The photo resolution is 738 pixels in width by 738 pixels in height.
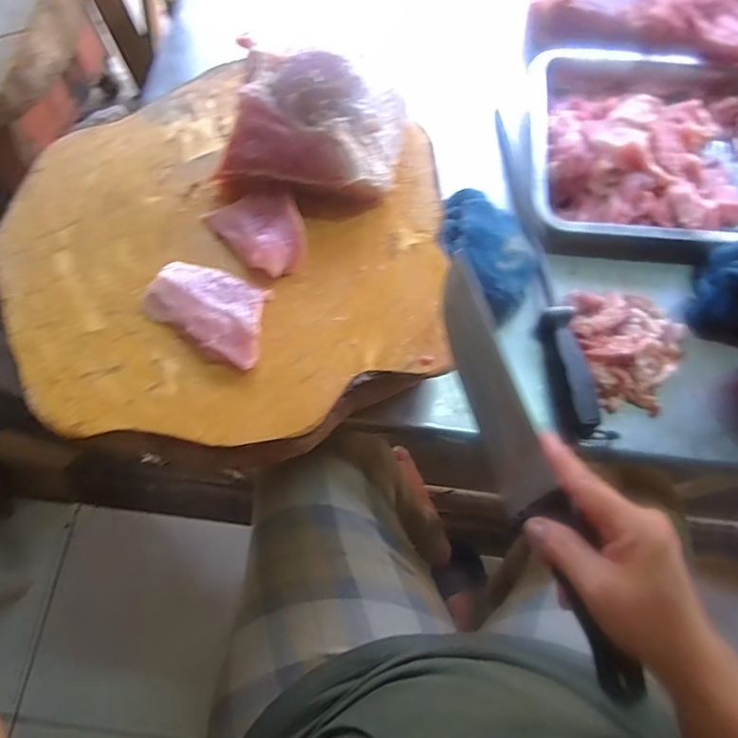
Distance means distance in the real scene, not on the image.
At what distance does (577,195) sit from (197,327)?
0.438 metres

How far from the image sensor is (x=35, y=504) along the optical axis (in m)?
1.127

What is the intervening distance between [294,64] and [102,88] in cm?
147.2

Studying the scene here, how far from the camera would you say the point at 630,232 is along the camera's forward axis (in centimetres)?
56.5

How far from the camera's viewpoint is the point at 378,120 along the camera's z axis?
1.533 ft

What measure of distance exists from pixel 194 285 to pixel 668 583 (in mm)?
399

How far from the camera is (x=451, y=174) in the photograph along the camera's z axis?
2.240 ft

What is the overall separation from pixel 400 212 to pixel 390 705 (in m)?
0.411

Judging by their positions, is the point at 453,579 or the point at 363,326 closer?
the point at 363,326

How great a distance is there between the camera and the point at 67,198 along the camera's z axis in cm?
48.3

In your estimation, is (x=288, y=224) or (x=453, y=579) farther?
(x=453, y=579)

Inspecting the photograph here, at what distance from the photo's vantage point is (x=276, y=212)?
0.469 metres

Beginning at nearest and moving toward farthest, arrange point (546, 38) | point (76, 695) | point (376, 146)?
point (376, 146) < point (546, 38) < point (76, 695)

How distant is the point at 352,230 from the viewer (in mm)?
482

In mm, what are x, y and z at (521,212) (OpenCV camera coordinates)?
(173, -178, 599)

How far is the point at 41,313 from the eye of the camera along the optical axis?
1.438 ft

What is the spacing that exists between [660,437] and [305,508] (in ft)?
1.179

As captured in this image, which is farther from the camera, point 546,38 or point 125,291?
point 546,38

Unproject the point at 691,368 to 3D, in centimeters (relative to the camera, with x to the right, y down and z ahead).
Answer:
(33.0, 0.0, 54.1)

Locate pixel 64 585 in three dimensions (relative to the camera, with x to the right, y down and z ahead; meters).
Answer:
(-0.611, 0.434, 1.058)

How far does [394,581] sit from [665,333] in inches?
14.67

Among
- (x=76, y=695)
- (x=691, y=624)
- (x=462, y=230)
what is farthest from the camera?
(x=76, y=695)

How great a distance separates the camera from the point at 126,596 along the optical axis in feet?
3.520
